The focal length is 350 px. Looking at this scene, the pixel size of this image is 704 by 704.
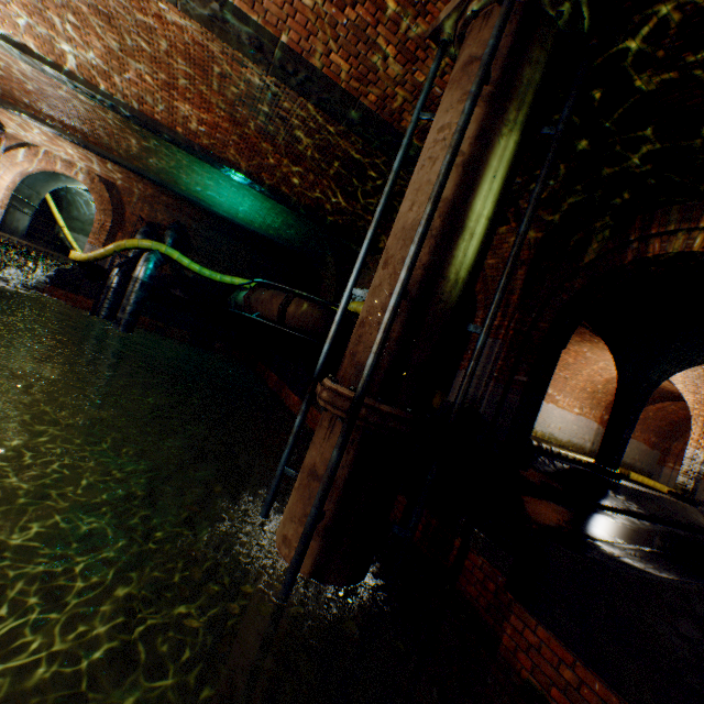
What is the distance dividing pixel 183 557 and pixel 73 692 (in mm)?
3221

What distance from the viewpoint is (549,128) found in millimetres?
3557

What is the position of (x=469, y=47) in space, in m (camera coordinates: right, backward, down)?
(1.18, -3.53, -3.05)

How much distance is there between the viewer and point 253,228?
46.8 ft

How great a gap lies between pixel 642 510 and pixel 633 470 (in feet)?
48.3

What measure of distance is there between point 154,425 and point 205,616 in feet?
33.4

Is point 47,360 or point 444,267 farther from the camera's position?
point 47,360

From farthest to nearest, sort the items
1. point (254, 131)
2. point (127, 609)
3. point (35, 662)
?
point (254, 131), point (127, 609), point (35, 662)

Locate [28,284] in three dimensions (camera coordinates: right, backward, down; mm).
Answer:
(-12712, -13812, -2655)

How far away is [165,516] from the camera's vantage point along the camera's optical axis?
9703 mm

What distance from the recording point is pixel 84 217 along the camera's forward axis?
23594mm

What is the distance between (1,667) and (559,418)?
1843 cm

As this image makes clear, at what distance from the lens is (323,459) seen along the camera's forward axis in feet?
10.9

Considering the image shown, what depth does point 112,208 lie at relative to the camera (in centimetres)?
1612

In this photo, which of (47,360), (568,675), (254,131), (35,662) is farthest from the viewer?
(47,360)

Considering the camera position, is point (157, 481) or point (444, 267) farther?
point (157, 481)

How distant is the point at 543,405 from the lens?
51.2 feet

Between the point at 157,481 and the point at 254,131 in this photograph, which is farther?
the point at 157,481

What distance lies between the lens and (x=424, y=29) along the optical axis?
4102mm

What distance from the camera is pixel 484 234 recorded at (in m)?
3.39

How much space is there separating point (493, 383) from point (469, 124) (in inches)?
196

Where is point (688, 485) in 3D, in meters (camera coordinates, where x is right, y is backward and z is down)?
(11.19, -11.72, 4.45)

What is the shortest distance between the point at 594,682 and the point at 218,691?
135 inches
